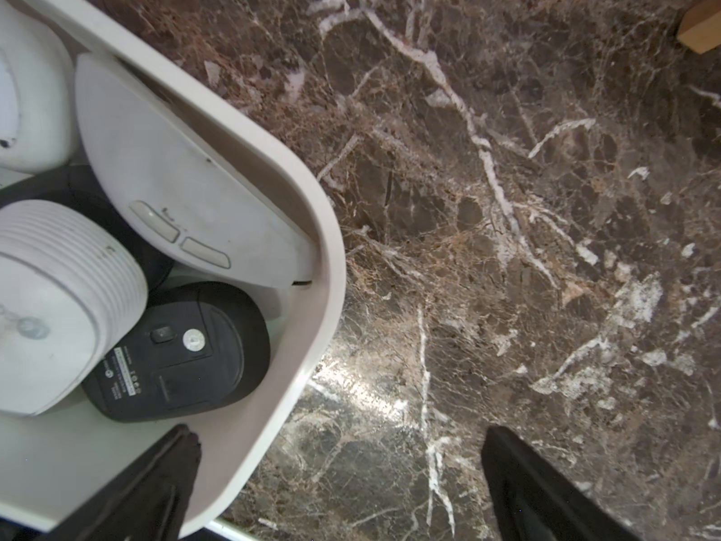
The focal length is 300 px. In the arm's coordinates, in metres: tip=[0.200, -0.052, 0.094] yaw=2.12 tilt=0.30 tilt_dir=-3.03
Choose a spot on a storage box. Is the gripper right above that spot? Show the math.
Storage box: at (329, 244)
Where the gripper would land: (322, 331)
Gap right in the image: about -0.001 m
Gap up in the image: about 0.056 m
Image right, in the arm's axes = (cos(yaw), sin(yaw)) = (cos(2.12), sin(2.12)) = (-0.522, 0.853)
Image up, in the arm's axes = (-sin(yaw), cos(yaw)) = (-0.853, -0.522)
Move = gap right * image right + gap up * image up = -0.001 * (-0.522, 0.853) + 0.056 * (-0.853, -0.522) = (-0.047, -0.030) m
New position = tip + move = (0.200, -0.052) + (-0.047, -0.030) = (0.153, -0.082) m
Distance to move = sqrt((-0.047)^2 + (-0.030)^2) = 0.056 m
Lined up (within 0.02 m)? 0.056 >= 0.02, so no
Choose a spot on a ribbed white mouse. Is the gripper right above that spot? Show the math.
Ribbed white mouse: at (25, 304)
Where the gripper would land: (322, 331)
Gap right in the image: about -0.102 m
Gap up in the image: about 0.038 m
Image right, in the arm's axes = (cos(yaw), sin(yaw)) = (cos(2.12), sin(2.12)) = (-0.522, 0.853)
Image up, in the arm's axes = (-sin(yaw), cos(yaw)) = (-0.853, -0.522)
Move = gap right * image right + gap up * image up = -0.102 * (-0.522, 0.853) + 0.038 * (-0.853, -0.522) = (0.021, -0.107) m
New position = tip + move = (0.200, -0.052) + (0.021, -0.107) = (0.221, -0.159) m
Distance to move = sqrt(0.021^2 + (-0.107)^2) = 0.109 m
Lined up (within 0.02 m)? 0.109 >= 0.02, so no
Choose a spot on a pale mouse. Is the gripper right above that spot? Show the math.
Pale mouse: at (39, 99)
Where the gripper would land: (322, 331)
Gap right in the image: about -0.105 m
Gap up in the image: about 0.105 m
Image right, in the arm's axes = (cos(yaw), sin(yaw)) = (cos(2.12), sin(2.12)) = (-0.522, 0.853)
Image up, in the arm's axes = (-sin(yaw), cos(yaw)) = (-0.853, -0.522)
Move = gap right * image right + gap up * image up = -0.105 * (-0.522, 0.853) + 0.105 * (-0.853, -0.522) = (-0.035, -0.144) m
New position = tip + move = (0.200, -0.052) + (-0.035, -0.144) = (0.165, -0.196) m
Distance to move = sqrt((-0.035)^2 + (-0.144)^2) = 0.148 m
Lined up (within 0.02 m)? 0.148 >= 0.02, so no
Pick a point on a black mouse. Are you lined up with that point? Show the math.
Black mouse: at (189, 350)
Where the gripper would land: (322, 331)
Gap right in the image: about -0.063 m
Gap up in the image: about 0.007 m (measured parallel to the ground, though from here the point appears below the landing spot)
Image right, in the arm's axes = (cos(yaw), sin(yaw)) = (cos(2.12), sin(2.12)) = (-0.522, 0.853)
Image up, in the arm's axes = (-sin(yaw), cos(yaw)) = (-0.853, -0.522)
Move = gap right * image right + gap up * image up = -0.063 * (-0.522, 0.853) + 0.007 * (-0.853, -0.522) = (0.027, -0.057) m
New position = tip + move = (0.200, -0.052) + (0.027, -0.057) = (0.227, -0.109) m
Distance to move = sqrt(0.027^2 + (-0.057)^2) = 0.063 m
Lined up (within 0.02 m)? 0.063 >= 0.02, so no
